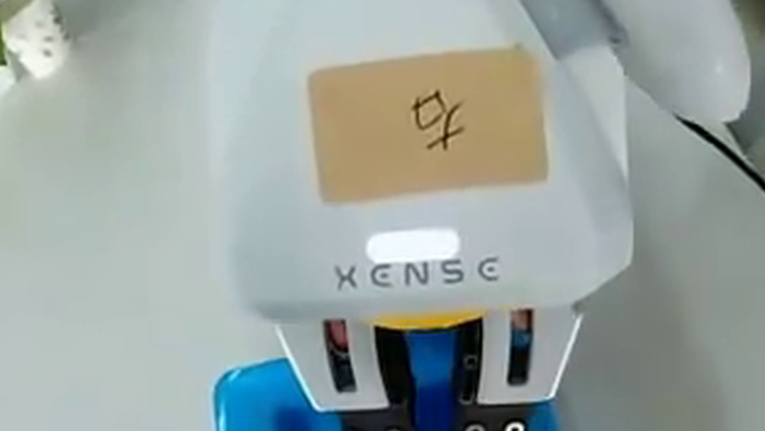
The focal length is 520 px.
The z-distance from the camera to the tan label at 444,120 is 53 mm.
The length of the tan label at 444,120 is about 25 mm.
